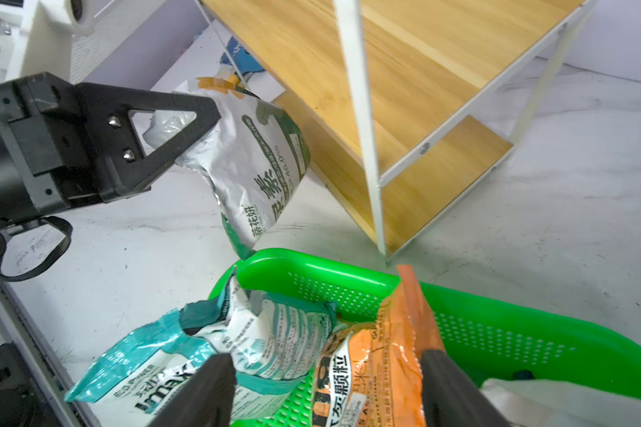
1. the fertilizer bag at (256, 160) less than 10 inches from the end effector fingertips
Yes
